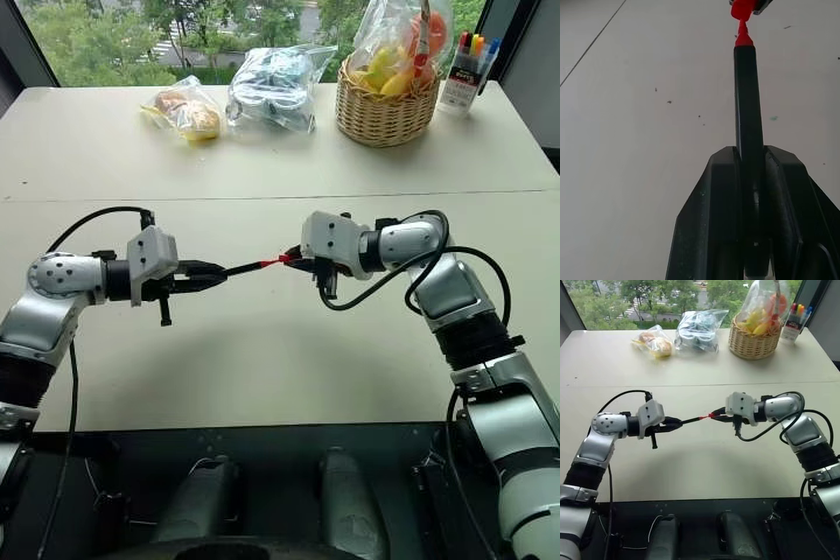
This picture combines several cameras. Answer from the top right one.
Operator: Determine whether pixel (587, 35) or the cap @ (743, 4) is closer to the camera. Reply in plain English.
Robot: It's the cap @ (743, 4).
Operator: How far off is pixel (766, 206) from whoever took this picture? Round it. Reply in plain English.
Robot: Looks like 8 centimetres.
Operator: pixel (756, 103) further from lens than pixel (777, 278)
Robot: Yes
Operator: Please report the distance between the lens and the black barrel @ (748, 108). Round it. Reply in plain English.
Robot: Estimated at 9 centimetres.
Operator: nearer the camera? pixel (597, 44) or pixel (798, 206)
Reply in plain English.
Robot: The closer one is pixel (798, 206).
Operator: Estimate the camera's range to pixel (759, 147). Round it. Reply in plain English.
Robot: The camera is 9 centimetres from pixel (759, 147).
Operator: What's the spatial distance between the cap @ (743, 4) and the black barrel @ (748, 108)? Round it. Reply in plain English.
Robot: 5 centimetres
